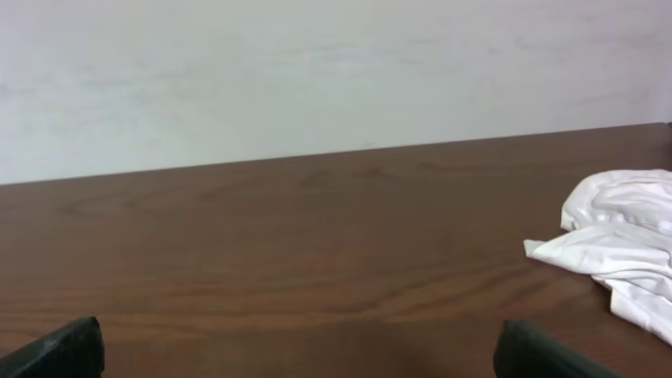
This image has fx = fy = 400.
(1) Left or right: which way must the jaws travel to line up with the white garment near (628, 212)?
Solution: right
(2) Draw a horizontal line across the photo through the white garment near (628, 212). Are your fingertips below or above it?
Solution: Below.
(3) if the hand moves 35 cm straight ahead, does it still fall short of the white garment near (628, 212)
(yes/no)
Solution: No.
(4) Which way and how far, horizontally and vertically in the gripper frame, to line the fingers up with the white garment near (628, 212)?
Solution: Right 30.7 cm, down 8.8 cm.
